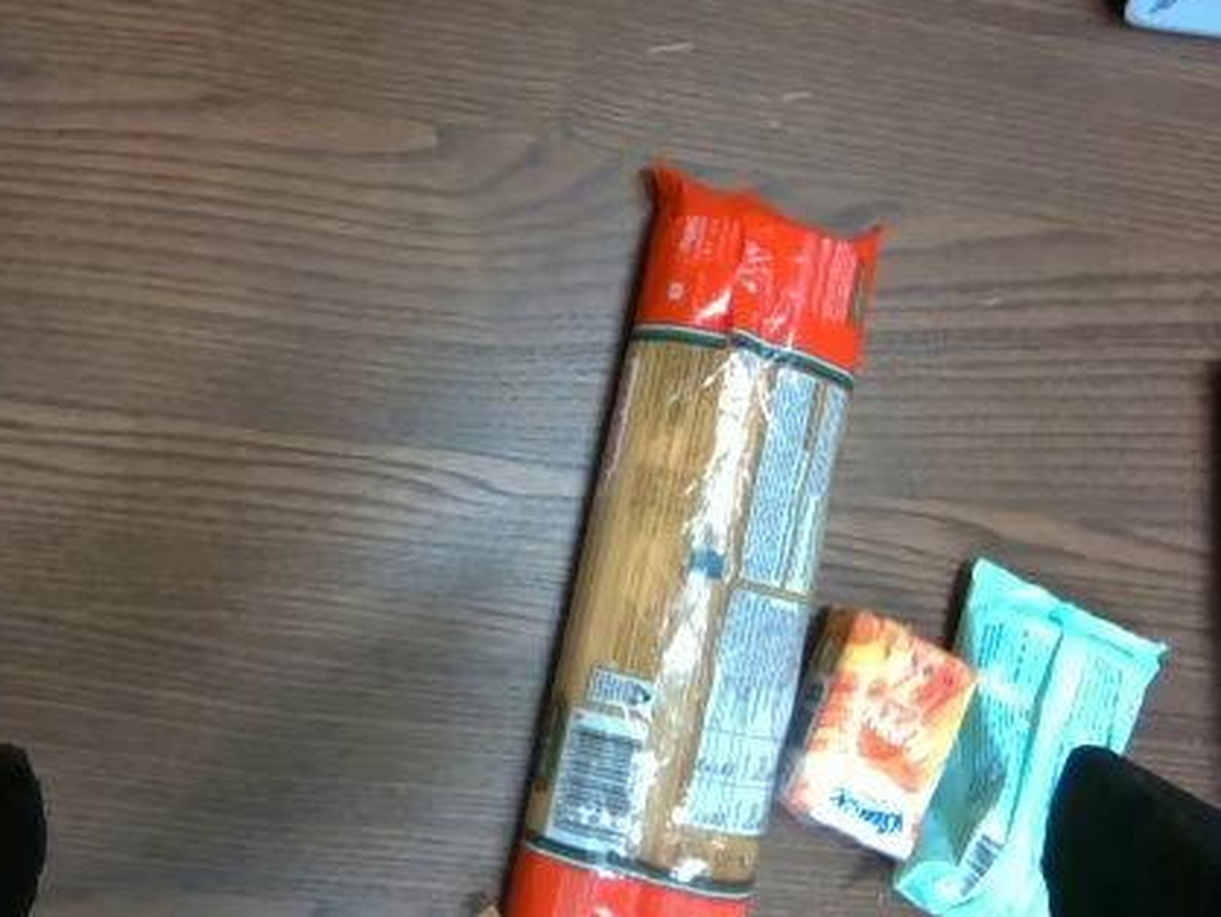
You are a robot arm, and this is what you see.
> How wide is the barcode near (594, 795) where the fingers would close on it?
25 millimetres.
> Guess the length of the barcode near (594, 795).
42 millimetres.
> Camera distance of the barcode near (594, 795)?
316 millimetres.
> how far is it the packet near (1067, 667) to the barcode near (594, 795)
184 millimetres.
